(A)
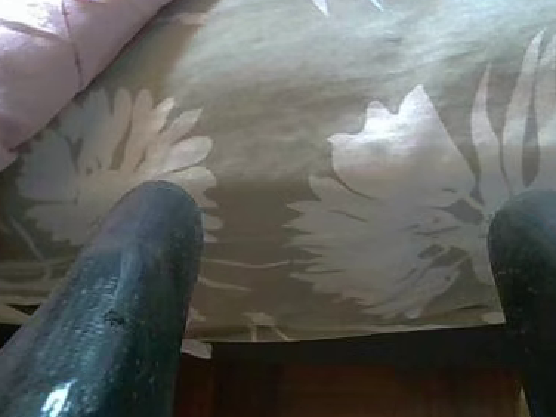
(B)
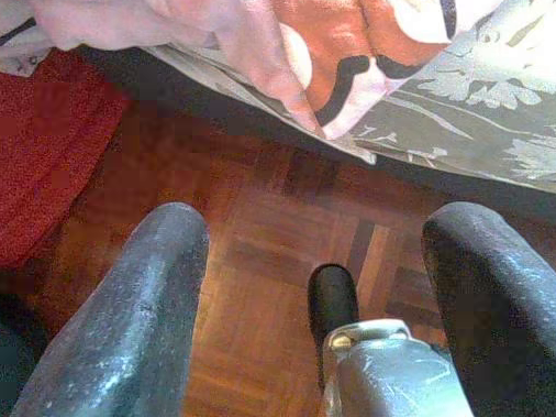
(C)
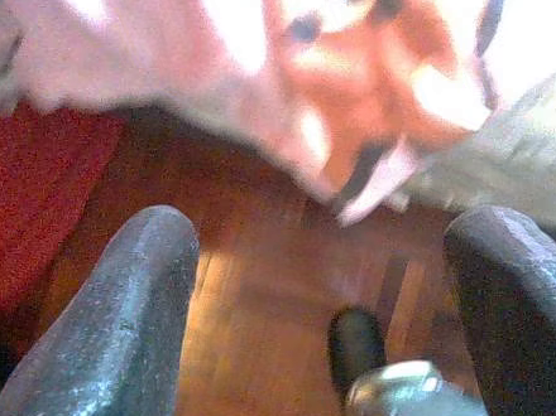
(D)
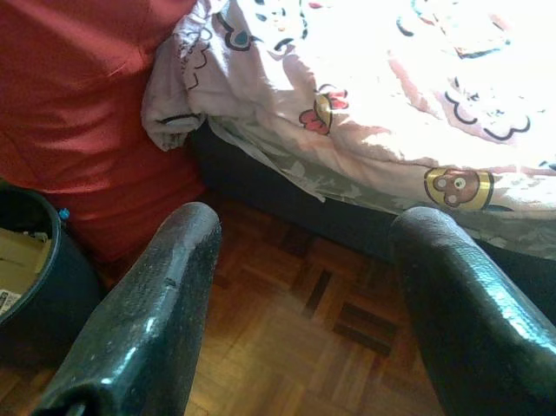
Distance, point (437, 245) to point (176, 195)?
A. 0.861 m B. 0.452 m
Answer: A
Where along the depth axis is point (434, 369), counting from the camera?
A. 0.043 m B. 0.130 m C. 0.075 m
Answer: C
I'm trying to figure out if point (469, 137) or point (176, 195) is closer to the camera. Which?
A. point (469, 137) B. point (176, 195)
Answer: A
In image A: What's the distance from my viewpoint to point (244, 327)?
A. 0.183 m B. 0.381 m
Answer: B
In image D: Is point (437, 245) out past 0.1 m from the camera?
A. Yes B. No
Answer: B
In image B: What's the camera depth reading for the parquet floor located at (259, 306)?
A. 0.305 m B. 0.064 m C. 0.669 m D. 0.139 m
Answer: C
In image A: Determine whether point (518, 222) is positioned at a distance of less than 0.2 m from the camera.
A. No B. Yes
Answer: B
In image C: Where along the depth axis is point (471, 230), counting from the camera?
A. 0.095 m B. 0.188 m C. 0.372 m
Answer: A
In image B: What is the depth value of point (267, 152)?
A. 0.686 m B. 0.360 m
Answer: A
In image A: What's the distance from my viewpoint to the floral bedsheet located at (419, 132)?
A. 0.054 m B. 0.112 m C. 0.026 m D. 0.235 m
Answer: D
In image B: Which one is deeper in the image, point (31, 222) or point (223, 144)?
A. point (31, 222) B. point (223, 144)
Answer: B
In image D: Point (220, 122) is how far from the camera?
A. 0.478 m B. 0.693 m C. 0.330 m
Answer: B
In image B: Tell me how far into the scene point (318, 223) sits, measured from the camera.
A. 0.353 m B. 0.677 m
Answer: B
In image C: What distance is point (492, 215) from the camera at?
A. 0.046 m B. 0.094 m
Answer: B
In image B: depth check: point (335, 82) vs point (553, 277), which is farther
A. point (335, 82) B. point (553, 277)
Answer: A
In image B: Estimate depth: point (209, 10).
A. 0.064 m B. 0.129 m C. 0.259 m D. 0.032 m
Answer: C
